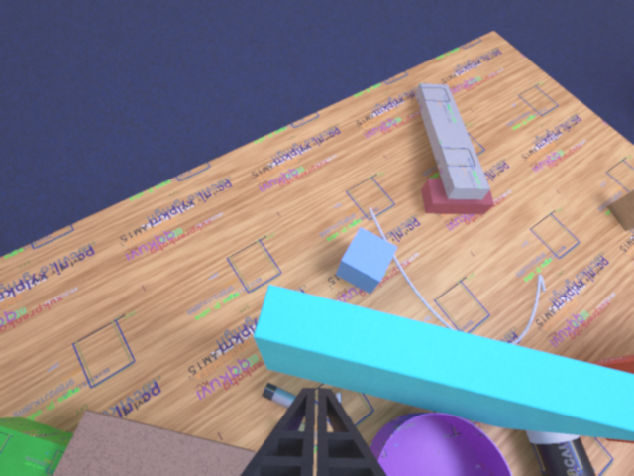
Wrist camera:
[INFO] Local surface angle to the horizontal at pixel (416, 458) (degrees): 0 deg
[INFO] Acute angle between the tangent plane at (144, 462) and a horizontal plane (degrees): 24 deg
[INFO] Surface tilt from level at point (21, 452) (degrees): 0 deg
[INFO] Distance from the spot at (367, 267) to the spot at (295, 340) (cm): 19.2 centimetres
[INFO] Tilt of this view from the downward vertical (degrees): 26 deg
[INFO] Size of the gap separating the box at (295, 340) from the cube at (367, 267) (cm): 7.4 centimetres
